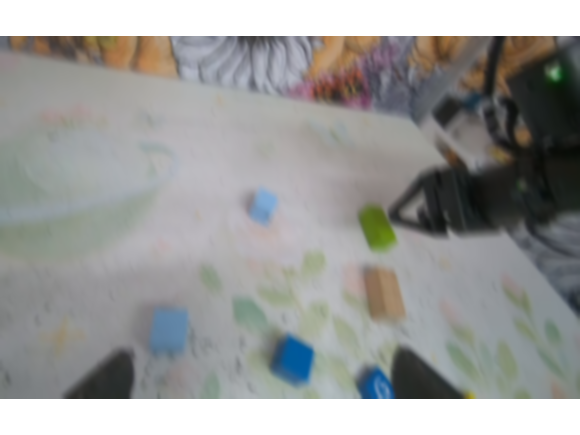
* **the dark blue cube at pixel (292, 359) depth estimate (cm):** 25.8
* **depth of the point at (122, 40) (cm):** 45.5
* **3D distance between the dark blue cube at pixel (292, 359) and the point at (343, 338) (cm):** 9.2
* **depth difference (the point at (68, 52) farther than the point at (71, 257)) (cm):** 18.4
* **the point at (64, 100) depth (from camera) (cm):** 36.2
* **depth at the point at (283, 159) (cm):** 47.6
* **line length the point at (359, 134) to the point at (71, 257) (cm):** 58.8
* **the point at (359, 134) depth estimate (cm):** 64.0
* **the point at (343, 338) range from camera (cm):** 32.7
